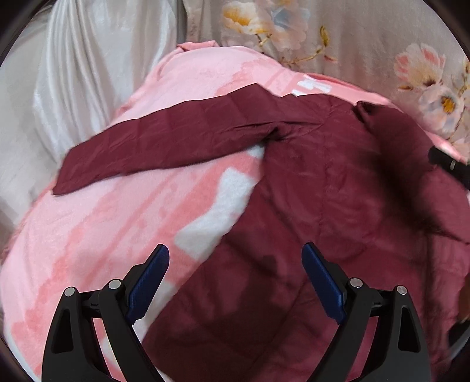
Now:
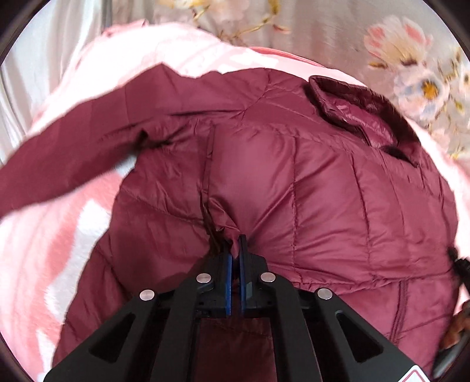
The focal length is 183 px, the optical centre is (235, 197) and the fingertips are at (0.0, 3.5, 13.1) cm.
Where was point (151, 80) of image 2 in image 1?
[254, 95]
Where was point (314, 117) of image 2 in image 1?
[363, 132]
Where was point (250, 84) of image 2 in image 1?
[319, 106]
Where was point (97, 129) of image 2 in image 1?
[215, 123]
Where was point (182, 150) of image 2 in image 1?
[295, 144]
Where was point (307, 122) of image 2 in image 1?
[360, 134]
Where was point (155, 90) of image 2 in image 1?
[262, 103]
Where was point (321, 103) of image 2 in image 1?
[366, 121]
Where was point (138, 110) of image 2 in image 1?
[253, 115]
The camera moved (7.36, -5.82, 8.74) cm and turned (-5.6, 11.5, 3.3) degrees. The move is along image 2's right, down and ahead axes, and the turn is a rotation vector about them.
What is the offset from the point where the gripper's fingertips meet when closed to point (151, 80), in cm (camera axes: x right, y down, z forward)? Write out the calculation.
Same point in image 1: (254, 95)
Lens distortion: too large to triangulate
Estimated depth ≈ 17.9 cm
Right of the camera ≈ -10.7 cm
Down from the camera ≈ -14.9 cm
Offset = (right, down, depth) - fingertips = (-10.7, -14.9, 17.9) - (0.0, 3.5, 13.1) = (-10.7, -18.4, 4.8) cm
Would closing now pinch that exact spot? no
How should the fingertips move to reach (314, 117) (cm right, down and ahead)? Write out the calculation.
Same point in image 1: (363, 132)
Lens distortion: too large to triangulate
Estimated depth ≈ 20.7 cm
Right of the camera ≈ 10.3 cm
Down from the camera ≈ -10.4 cm
Offset = (right, down, depth) - fingertips = (10.3, -10.4, 20.7) - (0.0, 3.5, 13.1) = (10.3, -13.9, 7.6) cm
Would closing now pinch that exact spot? no
